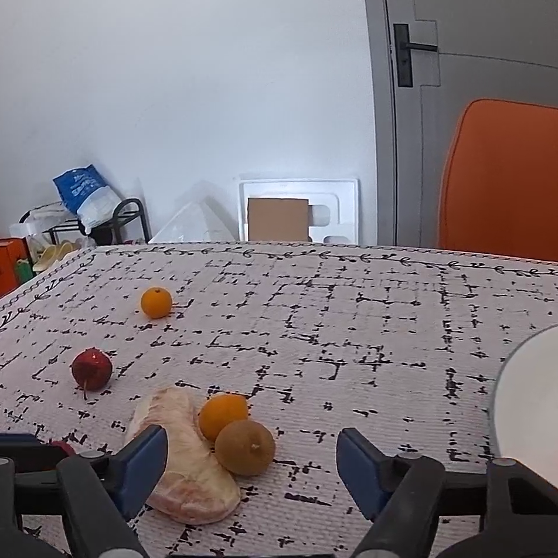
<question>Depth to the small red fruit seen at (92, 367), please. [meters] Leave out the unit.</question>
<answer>0.253</answer>
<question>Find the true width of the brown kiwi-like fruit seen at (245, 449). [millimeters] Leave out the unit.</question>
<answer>28</answer>
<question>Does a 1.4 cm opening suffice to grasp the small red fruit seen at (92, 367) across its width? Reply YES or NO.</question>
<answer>NO</answer>
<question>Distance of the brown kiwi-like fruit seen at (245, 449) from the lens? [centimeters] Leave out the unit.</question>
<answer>19.2</answer>
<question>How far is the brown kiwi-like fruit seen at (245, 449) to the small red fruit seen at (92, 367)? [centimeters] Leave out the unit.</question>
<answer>11.6</answer>
